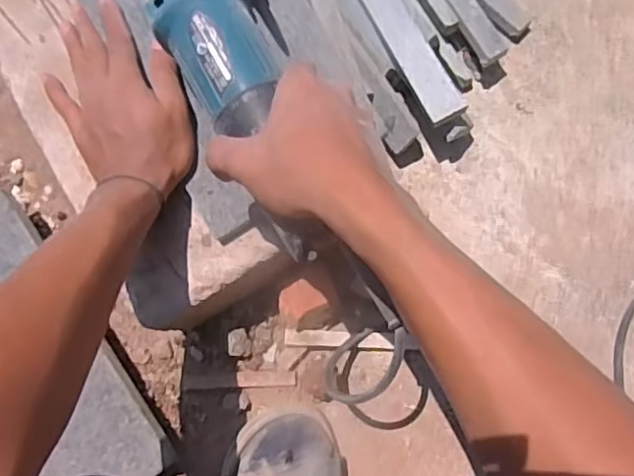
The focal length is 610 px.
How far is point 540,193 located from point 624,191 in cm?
7.0

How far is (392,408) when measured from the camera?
532 mm

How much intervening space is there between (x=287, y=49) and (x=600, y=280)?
321 millimetres

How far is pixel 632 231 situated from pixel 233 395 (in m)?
0.383

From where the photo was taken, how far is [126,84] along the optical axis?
457 millimetres

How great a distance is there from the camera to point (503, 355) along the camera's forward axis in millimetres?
262

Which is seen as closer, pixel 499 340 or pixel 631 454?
pixel 631 454

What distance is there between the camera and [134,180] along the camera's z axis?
0.427 meters

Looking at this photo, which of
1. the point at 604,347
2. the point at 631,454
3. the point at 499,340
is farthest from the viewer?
the point at 604,347

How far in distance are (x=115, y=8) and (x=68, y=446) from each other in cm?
37.6

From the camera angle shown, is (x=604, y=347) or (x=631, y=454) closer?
(x=631, y=454)

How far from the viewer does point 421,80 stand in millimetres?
506

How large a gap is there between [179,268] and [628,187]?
0.384 meters

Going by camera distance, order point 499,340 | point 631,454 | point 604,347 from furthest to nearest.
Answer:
1. point 604,347
2. point 499,340
3. point 631,454

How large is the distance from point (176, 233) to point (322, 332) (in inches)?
6.03

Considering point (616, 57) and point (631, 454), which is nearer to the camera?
point (631, 454)

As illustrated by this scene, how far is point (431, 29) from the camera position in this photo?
0.529m

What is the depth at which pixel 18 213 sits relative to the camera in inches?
22.68

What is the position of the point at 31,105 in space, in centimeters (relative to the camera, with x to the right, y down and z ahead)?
(-23.4, -10.6, 52.6)

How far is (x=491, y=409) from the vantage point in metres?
0.259

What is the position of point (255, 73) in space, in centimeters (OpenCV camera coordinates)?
(-3.7, -10.0, 38.8)

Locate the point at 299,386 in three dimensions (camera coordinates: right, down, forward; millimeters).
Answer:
(-15, 137, 543)

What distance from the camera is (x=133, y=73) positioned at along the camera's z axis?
0.470 meters
